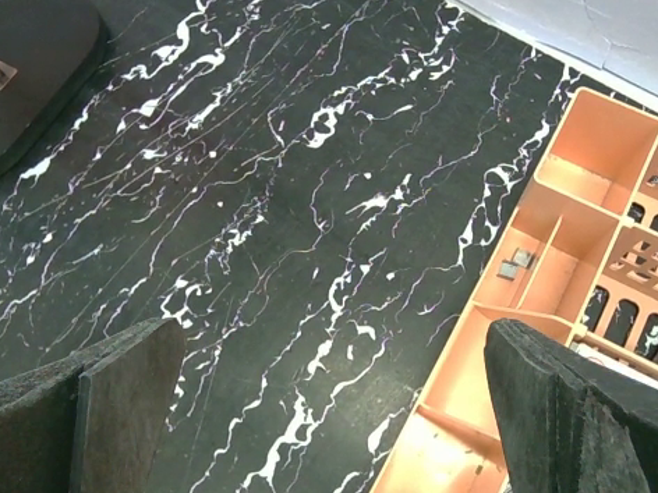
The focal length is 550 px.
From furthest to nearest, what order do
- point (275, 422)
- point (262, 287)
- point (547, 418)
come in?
point (262, 287) > point (275, 422) > point (547, 418)

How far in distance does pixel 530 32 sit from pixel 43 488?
20.93 inches

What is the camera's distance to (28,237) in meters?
0.471

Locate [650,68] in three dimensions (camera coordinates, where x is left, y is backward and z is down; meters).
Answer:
(-0.283, -0.470, -0.157)

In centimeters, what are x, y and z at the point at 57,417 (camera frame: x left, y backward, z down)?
(4.4, -9.0, 2.8)

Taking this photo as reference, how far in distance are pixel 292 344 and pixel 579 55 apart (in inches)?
14.33

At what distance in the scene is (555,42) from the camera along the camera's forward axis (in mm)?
496

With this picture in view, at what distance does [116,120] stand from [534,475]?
487mm

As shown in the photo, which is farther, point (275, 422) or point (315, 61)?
point (315, 61)

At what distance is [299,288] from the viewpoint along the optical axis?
43.5 cm

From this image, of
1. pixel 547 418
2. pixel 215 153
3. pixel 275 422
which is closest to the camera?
pixel 547 418

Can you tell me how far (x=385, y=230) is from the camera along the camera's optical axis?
446 mm

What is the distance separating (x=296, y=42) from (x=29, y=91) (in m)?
0.241

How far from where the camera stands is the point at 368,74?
1.645ft

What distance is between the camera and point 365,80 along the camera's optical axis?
500mm

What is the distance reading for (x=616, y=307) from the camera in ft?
1.323

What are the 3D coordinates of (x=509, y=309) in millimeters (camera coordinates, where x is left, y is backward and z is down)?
(-119, -353, 42)

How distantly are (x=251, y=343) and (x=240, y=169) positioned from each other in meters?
0.152

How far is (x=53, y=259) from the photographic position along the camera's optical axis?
0.462 meters

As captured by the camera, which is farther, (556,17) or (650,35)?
(556,17)

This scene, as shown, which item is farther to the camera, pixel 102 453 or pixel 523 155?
pixel 523 155

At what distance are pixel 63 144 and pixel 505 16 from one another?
1.377 feet

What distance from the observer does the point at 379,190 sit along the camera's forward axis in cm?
45.9
